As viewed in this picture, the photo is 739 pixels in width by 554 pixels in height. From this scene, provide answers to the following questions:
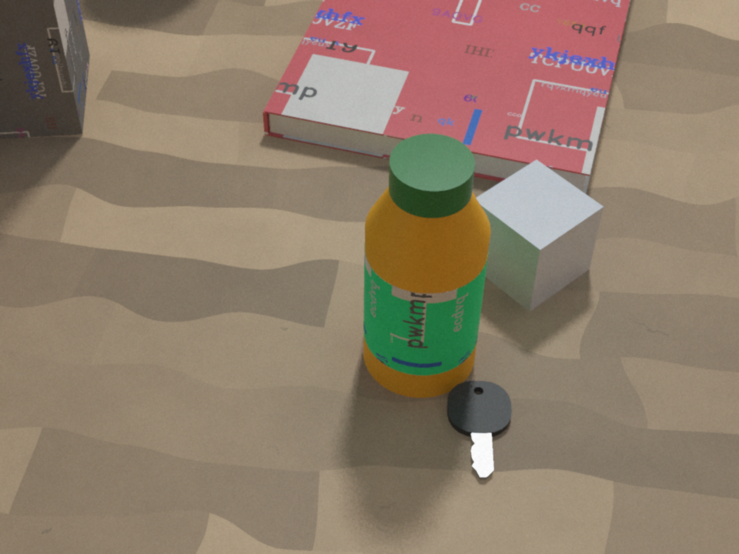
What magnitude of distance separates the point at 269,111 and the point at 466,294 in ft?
0.597

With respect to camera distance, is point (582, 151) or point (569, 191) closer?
point (569, 191)

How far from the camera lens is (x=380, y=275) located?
427 millimetres

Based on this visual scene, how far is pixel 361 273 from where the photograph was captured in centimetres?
51.5

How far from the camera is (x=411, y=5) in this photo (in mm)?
627

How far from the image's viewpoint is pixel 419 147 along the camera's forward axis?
0.411m

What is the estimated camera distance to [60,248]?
0.523m

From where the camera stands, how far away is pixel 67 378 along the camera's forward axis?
474 mm

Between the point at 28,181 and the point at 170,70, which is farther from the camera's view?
the point at 170,70

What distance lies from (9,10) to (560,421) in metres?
0.301

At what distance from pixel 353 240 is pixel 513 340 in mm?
89

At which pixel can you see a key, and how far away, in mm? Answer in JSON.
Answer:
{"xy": [479, 418], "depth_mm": 459}

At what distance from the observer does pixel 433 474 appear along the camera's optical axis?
0.445 metres

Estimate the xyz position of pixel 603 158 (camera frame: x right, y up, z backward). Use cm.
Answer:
(11.5, 5.8, -56.8)

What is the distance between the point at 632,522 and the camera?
432 millimetres

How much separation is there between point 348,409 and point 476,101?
18.6 centimetres

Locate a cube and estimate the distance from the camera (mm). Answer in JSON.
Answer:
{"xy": [538, 234], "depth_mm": 478}

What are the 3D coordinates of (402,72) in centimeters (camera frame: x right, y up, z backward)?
(1.7, 10.3, -58.7)

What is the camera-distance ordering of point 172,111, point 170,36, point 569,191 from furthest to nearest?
1. point 170,36
2. point 172,111
3. point 569,191
